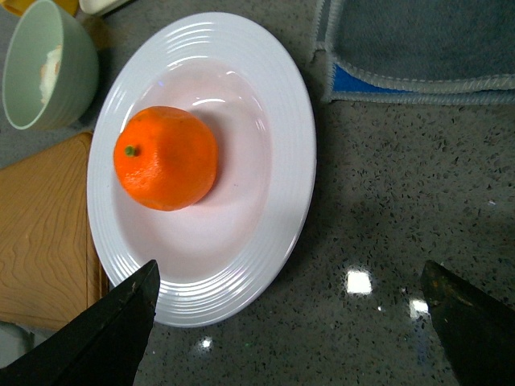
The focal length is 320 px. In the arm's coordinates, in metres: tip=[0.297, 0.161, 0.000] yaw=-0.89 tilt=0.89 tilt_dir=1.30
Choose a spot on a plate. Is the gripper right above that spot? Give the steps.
Plate: pixel (213, 64)
Spot straight below the gripper: (373, 260)
Error right in the image ≈ -0.103 m
Error up in the image ≈ 0.140 m
Image right, in the arm's axes = (cos(yaw), sin(yaw)) = (cos(-0.89), sin(-0.89)) = (0.629, -0.777)
Image up, in the arm's axes = (-sin(yaw), cos(yaw)) = (0.777, 0.629)
Move = error right × image right + error up × image up = -0.103 × (0.629, -0.777) + 0.140 × (0.777, 0.629) = (0.044, 0.168) m
New position = tip + move = (0.297, 0.161) + (0.044, 0.168) = (0.341, 0.329) m
Distance to move = √(0.044² + 0.168²) = 0.174 m
Lined up (within 0.02 m)? 0.174 ≥ 0.02, so no
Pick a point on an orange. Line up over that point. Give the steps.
Orange: pixel (165, 156)
Spot straight below the gripper: (373, 260)
Error right in the image ≈ -0.110 m
Error up in the image ≈ 0.062 m
Image right, in the arm's axes = (cos(yaw), sin(yaw)) = (cos(-0.89), sin(-0.89)) = (0.629, -0.777)
Image up, in the arm's axes = (-sin(yaw), cos(yaw)) = (0.777, 0.629)
Move = error right × image right + error up × image up = -0.110 × (0.629, -0.777) + 0.062 × (0.777, 0.629) = (-0.021, 0.124) m
New position = tip + move = (0.297, 0.161) + (-0.021, 0.124) = (0.276, 0.285) m
Distance to move = √((-0.021)² + 0.124²) = 0.126 m
Lined up to begin with (within 0.02 m)? 0.126 ≥ 0.02, so no
